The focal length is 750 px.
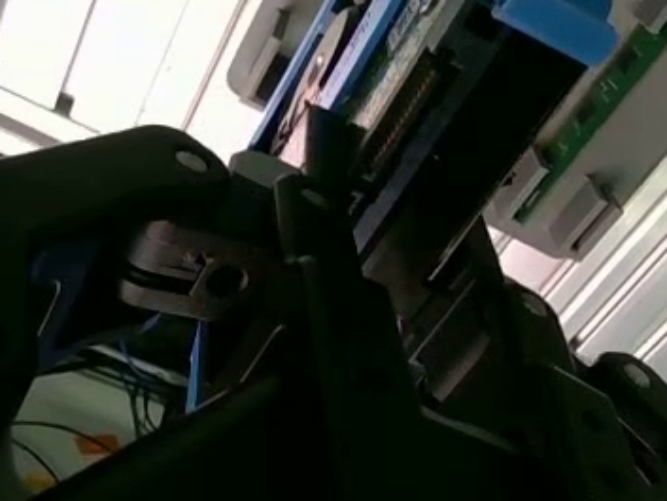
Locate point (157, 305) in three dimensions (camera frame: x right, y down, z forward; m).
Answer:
(-0.025, 0.008, 0.108)

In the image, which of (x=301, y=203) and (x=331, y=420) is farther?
(x=301, y=203)

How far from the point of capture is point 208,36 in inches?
13.97

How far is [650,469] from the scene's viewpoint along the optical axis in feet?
0.359

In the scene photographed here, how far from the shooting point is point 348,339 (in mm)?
89

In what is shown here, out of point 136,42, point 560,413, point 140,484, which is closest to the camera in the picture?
point 140,484

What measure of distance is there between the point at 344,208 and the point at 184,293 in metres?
0.029

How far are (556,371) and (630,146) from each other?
300mm

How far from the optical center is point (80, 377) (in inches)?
54.54

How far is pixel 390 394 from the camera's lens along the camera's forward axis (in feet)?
0.275

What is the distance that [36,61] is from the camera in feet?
1.195

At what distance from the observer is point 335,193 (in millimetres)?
122

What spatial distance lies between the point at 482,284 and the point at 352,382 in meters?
0.055

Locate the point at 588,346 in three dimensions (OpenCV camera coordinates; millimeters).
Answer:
(152, 58, 449)

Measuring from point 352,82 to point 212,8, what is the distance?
204 mm

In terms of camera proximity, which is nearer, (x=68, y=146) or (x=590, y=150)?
(x=68, y=146)

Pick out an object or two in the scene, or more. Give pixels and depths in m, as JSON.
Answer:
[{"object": "disk", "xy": [460, 27], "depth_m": 0.123}]

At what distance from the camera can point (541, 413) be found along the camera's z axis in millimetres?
95
